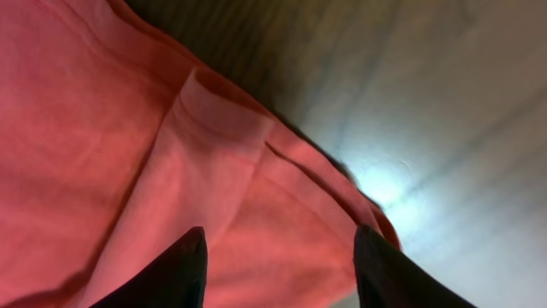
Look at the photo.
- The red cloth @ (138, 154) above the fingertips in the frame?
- Yes.
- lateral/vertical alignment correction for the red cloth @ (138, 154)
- Jog 2.5 inches left and 0.4 inches up.
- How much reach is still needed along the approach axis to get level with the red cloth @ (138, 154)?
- 1.9 inches in the pointing direction.
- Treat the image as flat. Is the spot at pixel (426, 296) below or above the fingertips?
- The spot at pixel (426, 296) appears below the fingertips in the image.
